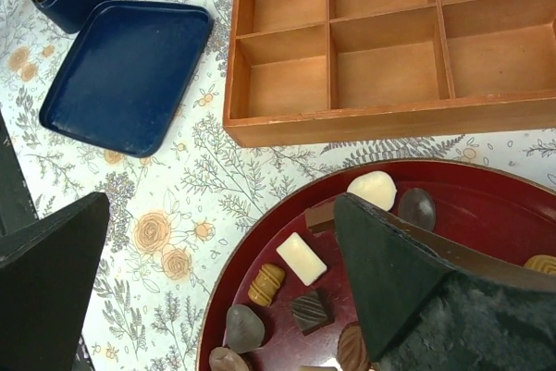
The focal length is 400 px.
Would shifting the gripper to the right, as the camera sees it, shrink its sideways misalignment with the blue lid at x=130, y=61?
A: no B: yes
A: no
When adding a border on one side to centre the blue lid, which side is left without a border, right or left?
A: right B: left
A: right
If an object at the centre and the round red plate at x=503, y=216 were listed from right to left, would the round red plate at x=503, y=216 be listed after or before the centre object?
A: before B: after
A: before
